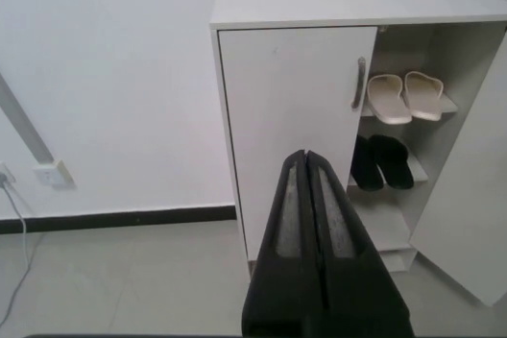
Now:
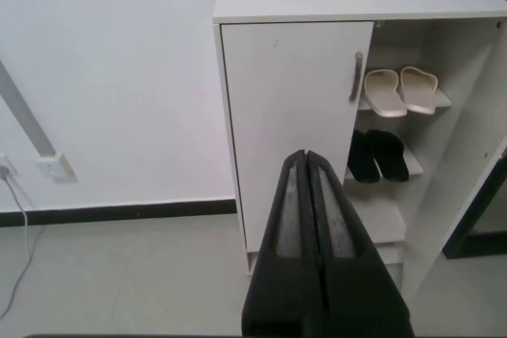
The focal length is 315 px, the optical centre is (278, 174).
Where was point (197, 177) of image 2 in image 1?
[197, 183]
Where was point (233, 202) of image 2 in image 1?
[233, 207]
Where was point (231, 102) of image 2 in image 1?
[230, 109]
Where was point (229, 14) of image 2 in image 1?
[227, 20]
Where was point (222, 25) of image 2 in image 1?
[219, 31]
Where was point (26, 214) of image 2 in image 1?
[24, 221]
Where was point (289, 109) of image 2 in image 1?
[290, 117]
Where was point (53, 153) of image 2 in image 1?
[51, 160]
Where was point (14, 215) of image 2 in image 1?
[13, 222]
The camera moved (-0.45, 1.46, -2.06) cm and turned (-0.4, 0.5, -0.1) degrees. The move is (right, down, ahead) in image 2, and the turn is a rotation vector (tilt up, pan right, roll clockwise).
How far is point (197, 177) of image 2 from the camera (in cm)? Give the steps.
Same point in image 1: (197, 183)
Lens distortion: small
With the camera's turn undone = (197, 183) rotated by (0.4, -0.5, 0.1) degrees = (194, 181)
Shift in y = 181 - 177 = 4 px, too small to triangulate
Estimated depth ≈ 118.7 cm
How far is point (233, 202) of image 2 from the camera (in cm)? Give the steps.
Same point in image 1: (233, 207)
Lens distortion: small
With the camera's turn undone = (233, 207) rotated by (0.4, -0.5, 0.1) degrees = (230, 205)
Shift in x = 230 - 233 = -3 px, too small to triangulate
Estimated depth ≈ 126.9 cm
